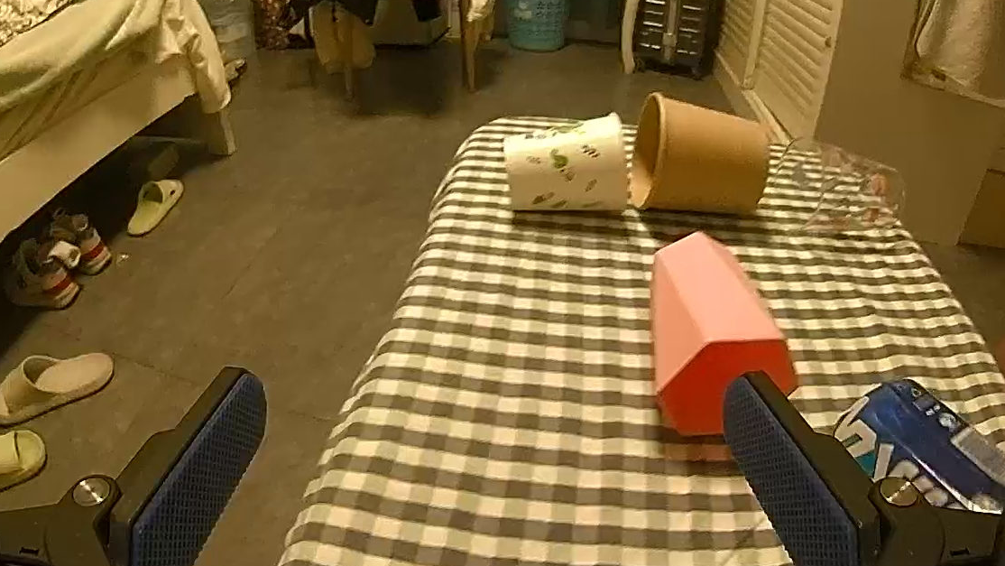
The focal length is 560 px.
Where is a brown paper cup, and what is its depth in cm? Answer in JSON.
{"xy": [696, 157], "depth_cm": 36.1}
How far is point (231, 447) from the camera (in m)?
0.09
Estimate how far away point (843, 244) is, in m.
0.37
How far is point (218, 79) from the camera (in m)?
1.42
